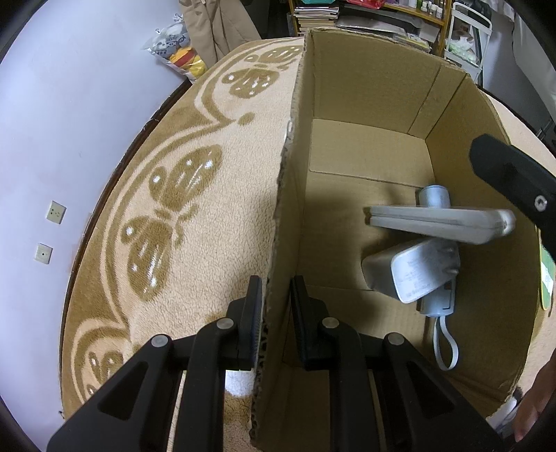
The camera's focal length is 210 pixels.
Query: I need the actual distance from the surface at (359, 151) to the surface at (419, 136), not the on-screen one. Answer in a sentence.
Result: In the real scene, the surface at (359, 151) and the surface at (419, 136) are separated by 8.5cm, point to point.
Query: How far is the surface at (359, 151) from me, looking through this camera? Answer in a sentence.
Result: The picture puts the surface at (359, 151) at a depth of 18.7cm.
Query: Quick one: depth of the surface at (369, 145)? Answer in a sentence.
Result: The distance from the camera to the surface at (369, 145) is 18.8cm.
